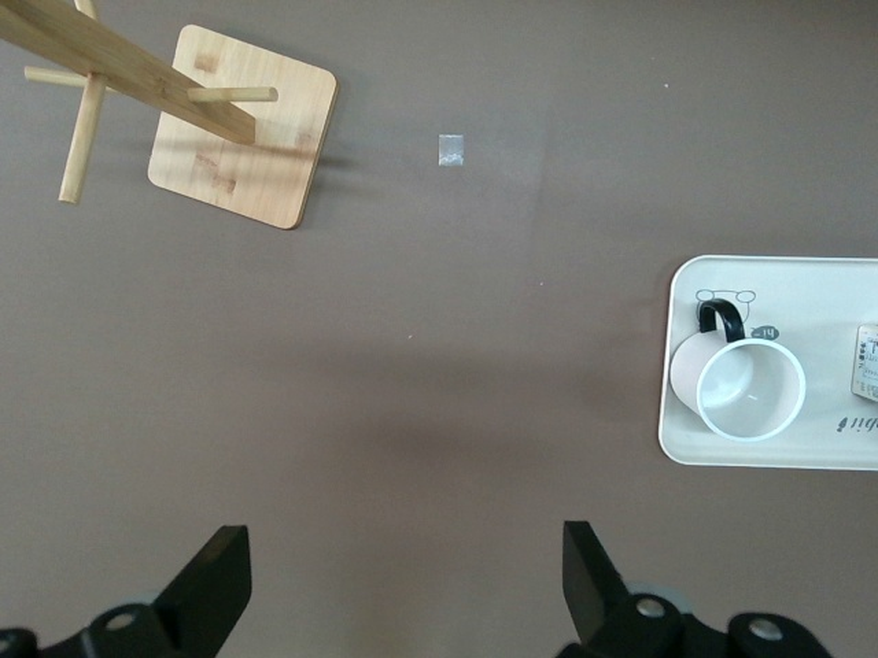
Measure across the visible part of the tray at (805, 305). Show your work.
Real size ≈ 21.9 cm
Edges: (767, 466), (773, 257)
Size in the image = √((773 - 767)² + (466 - 257)²) = 209 px
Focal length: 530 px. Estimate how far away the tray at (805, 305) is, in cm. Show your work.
Depth = focal length · real size / size in the image = 530 · 21.9 / 209 = 55.5 cm
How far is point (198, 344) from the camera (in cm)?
57.0
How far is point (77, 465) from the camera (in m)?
0.60
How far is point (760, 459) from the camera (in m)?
0.56
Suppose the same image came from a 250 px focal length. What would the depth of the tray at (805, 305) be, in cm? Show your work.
Depth = focal length · real size / size in the image = 250 · 21.9 / 209 = 26.2 cm
